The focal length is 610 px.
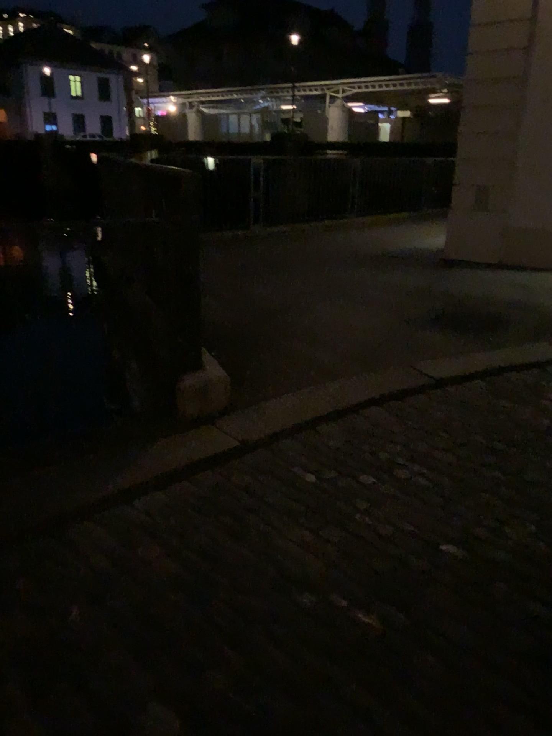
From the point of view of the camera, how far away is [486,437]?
299cm

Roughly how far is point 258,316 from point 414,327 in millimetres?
1212

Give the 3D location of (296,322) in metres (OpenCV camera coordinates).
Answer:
(0.16, -0.29, 4.71)

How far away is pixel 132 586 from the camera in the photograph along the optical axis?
1.97 m

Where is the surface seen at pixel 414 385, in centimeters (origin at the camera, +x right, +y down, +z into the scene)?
(83, 15, 361)

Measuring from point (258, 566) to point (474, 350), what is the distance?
266 centimetres

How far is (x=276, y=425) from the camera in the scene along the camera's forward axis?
313cm

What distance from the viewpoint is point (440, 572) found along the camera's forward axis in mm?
2021

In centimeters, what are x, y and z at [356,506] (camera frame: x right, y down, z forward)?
(33, 59, 244)

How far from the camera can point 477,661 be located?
1.65 m

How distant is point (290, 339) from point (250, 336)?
0.29 meters

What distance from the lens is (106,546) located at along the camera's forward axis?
2191mm

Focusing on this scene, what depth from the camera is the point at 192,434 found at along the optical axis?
9.80ft

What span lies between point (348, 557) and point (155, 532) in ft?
2.37

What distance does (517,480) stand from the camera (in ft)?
8.47

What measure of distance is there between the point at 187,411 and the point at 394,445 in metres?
1.07

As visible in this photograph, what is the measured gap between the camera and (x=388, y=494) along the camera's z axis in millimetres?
2516
